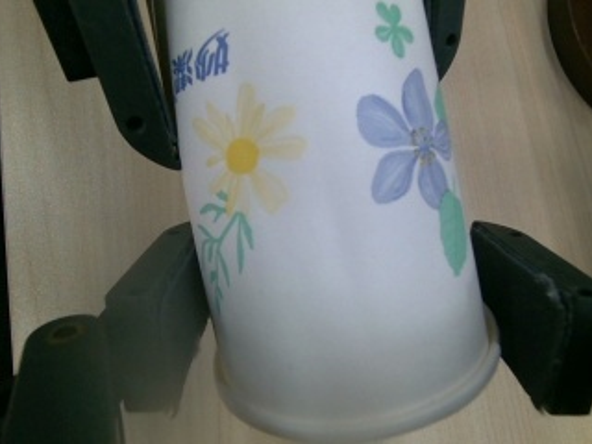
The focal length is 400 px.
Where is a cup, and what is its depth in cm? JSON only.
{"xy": [359, 352], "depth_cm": 5.4}
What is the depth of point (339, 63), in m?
0.054
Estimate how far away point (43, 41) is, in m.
0.135
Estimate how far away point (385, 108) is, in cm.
5.5
